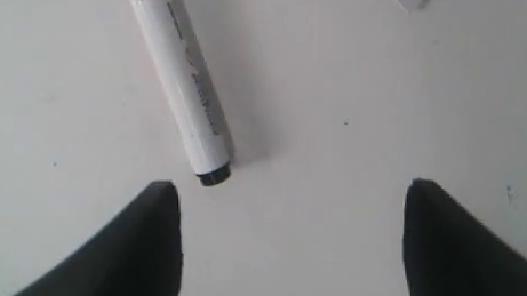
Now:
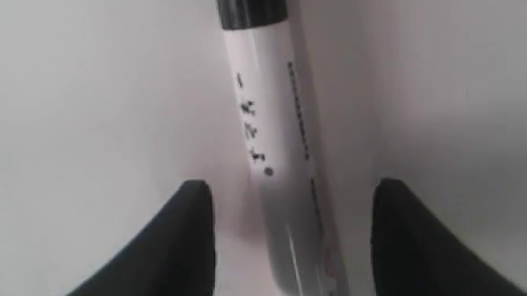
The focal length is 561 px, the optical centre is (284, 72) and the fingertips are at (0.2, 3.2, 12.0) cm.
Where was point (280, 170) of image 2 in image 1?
out of view
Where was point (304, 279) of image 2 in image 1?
[174, 64]
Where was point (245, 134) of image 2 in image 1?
out of view
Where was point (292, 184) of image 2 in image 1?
[155, 4]
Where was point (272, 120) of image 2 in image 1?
out of view
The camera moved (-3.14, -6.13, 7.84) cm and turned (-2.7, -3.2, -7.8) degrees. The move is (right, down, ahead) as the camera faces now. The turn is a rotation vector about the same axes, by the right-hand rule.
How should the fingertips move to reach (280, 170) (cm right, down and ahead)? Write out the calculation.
Match in image 1: out of view, so can't triangulate
Estimated depth ≈ 11.5 cm
Right of the camera = (x - centre x) × depth / focal length = (280 - 284) × 11.5 / 561 = -0.1 cm
Down from the camera = (y - centre y) × depth / focal length = (170 - 72) × 11.5 / 561 = 2.0 cm
From the fingertips = (right, down, depth) - fingertips = (-0.1, 2.0, 11.5) - (0.2, 3.2, 12.0) = (-0.3, -1.2, -0.5) cm
Between the fingers? maybe
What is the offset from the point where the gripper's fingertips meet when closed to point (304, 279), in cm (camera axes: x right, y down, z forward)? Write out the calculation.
Match in image 1: (174, 64)
Lens distortion: small
Without the rotation = (174, 64) rotated by (2.7, 3.2, 7.8) degrees = (210, 25)
Shift in y = 25 - 279 = -254 px
Pixels from centre = 25 - 72 = -47 px
Depth = (focal length × move down - pixels from centre × move ahead) / shift = (561 × (-6.13) - (-47) × 7.84) / (-254) = (-3438.93 - (-368.48)) / (-254) = -3070.45 / (-254) = 12.1 cm
Right of the camera = (x - centre x) × depth / focal length = (304 - 284) × 12.1 / 561 = 0.4 cm
Down from the camera = (y - centre y) × depth / focal length = (279 - 72) × 12.1 / 561 = 4.5 cm
From the fingertips = (right, down, depth) - fingertips = (0.4, 4.5, 12.1) - (0.2, 3.2, 12.0) = (0.2, 1.3, 0.1) cm
Between the fingers? maybe
